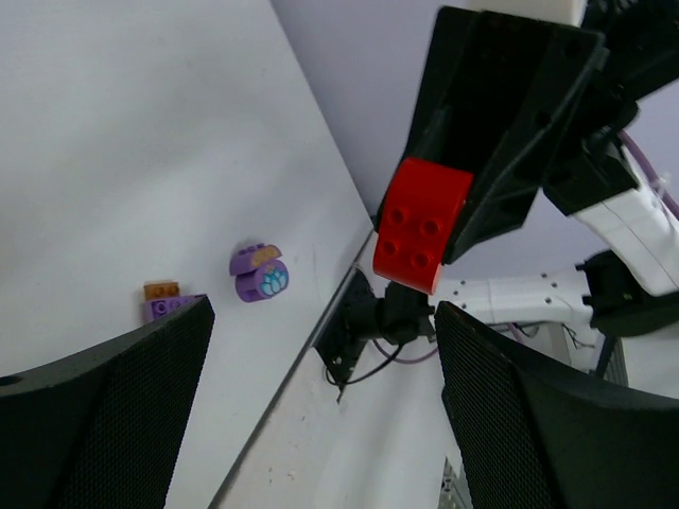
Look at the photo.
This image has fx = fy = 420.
### Which is the closer of the two, the spot at pixel (581,138) or the spot at pixel (674,144)?
The spot at pixel (581,138).

### what is distance of the spot at pixel (659,403) to the camera
About 6.3 centimetres.

### Of the two, the spot at pixel (298,105) and the red lego at (422,225), which one is farther back?
The spot at pixel (298,105).

### How far does the spot at pixel (567,162) lie from the point of view of this shot?
About 30.1 centimetres.

### Does the camera see the spot at pixel (202,340) at a greater distance than the spot at pixel (310,295)? (Y/N)
N.

### Length of the straight line joining the spot at pixel (674,144) and the spot at pixel (581,138)?
About 52.0 centimetres.

